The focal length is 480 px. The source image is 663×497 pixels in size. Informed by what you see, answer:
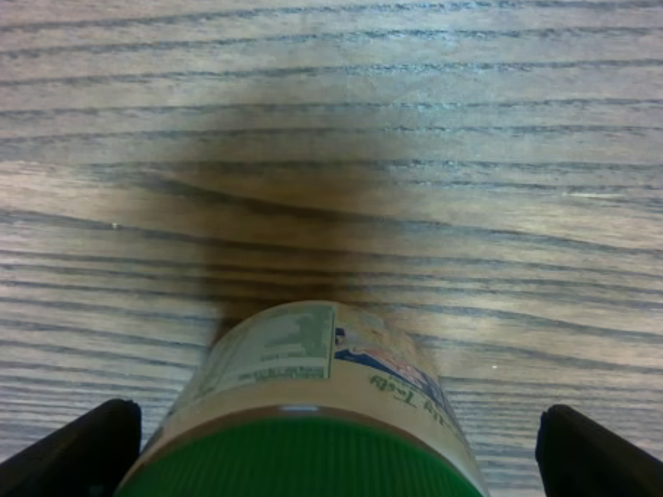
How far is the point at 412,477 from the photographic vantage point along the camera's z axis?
0.213 feet

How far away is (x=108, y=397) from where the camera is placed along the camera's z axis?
13.2 cm

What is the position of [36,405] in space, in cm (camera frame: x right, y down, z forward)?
(-8.2, 4.4, 13.3)

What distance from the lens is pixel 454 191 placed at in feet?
0.398

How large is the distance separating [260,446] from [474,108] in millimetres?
93

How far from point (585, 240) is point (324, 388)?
0.279 ft

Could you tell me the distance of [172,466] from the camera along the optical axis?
67 mm

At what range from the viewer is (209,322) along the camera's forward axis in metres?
0.128

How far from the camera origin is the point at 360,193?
0.399ft

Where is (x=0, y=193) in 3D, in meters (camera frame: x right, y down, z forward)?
(-0.085, -0.014, 0.124)

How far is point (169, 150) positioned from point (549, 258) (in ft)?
0.333

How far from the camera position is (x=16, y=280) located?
0.418 feet

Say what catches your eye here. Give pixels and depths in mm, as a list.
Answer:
- green ribbed lid (303, 475): 62 mm
- pale printed label (316, 350): 91 mm

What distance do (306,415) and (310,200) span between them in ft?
0.207

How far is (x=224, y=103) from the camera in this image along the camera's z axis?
0.119 metres
